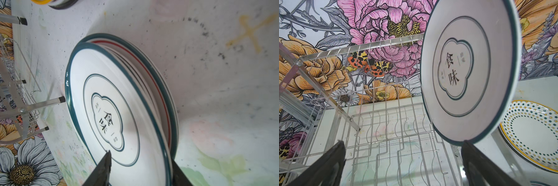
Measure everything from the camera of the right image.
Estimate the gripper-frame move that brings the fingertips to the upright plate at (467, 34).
right: 69 mm, then up: 73 mm, then forward: 71 mm

